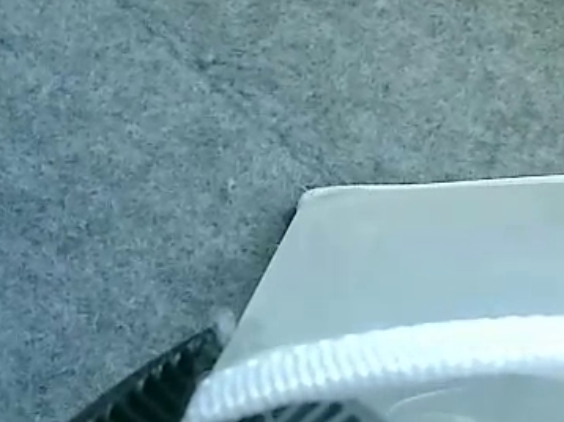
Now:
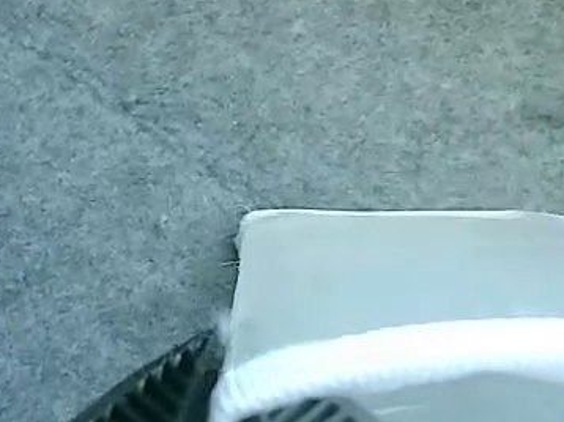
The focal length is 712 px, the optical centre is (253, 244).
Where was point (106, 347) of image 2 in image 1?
[163, 305]
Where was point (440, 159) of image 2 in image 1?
[515, 154]
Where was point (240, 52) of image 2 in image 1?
[323, 22]
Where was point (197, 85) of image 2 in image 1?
[276, 51]
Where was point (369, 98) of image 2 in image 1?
[450, 83]
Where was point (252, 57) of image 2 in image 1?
[335, 28]
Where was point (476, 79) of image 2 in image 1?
[561, 75]
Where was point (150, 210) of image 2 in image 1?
[218, 173]
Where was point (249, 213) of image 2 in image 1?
[312, 189]
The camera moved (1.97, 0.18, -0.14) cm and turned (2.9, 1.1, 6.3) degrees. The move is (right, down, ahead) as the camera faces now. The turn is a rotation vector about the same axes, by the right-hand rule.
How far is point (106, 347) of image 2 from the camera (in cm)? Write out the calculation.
Match in image 1: (163, 305)
Lens distortion: small
Without the rotation = (163, 305) rotated by (-2.9, -1.1, -6.3) degrees = (158, 352)
Disparity in x = 158 − 106 = 52 px
Pixels from centre = 158 − 253 = -95 px
Depth = (focal length × move right − pixels from centre × move ahead) / disparity = (712 × 1.97 − (-95) × (-0.14)) / 52 = (1402.64 − 13.3) / 52 = 1389.34 / 52 = 26.7 cm
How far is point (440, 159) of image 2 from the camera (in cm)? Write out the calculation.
Match in image 1: (515, 154)
Lens distortion: small
Without the rotation = (515, 154) rotated by (-2.9, -1.1, -6.3) degrees = (489, 164)
Disparity in x = 489 − 440 = 49 px
Pixels from centre = 489 − 253 = 236 px
Depth = (focal length × move right − pixels from centre × move ahead) / disparity = (712 × 1.97 − 236 × (-0.14)) / 49 = (1402.64 − (-33.04)) / 49 = 1435.68 / 49 = 29.3 cm
